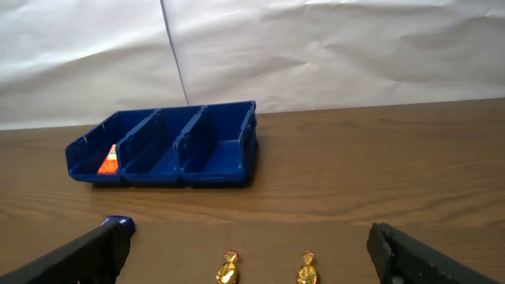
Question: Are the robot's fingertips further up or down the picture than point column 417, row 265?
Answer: up

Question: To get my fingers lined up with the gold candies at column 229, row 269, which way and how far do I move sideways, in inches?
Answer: left by 1.0 in

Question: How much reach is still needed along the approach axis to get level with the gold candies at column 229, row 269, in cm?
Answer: 9.9 cm

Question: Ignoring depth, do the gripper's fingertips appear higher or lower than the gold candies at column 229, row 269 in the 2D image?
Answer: higher

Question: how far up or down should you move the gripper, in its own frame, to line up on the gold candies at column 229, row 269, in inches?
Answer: down by 6.5 in

